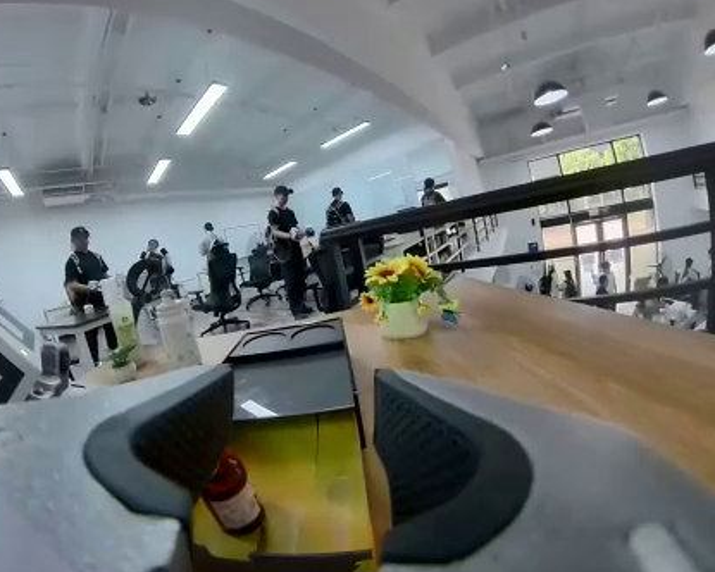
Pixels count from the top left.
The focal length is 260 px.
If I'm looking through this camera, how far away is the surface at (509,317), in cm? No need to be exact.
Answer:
53
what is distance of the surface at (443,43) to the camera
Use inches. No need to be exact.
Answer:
119
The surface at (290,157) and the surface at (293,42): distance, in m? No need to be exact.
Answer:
5.03
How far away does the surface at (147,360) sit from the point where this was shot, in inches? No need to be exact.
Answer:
22
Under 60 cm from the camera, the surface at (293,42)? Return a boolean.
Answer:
False
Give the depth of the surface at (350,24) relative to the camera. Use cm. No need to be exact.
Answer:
145
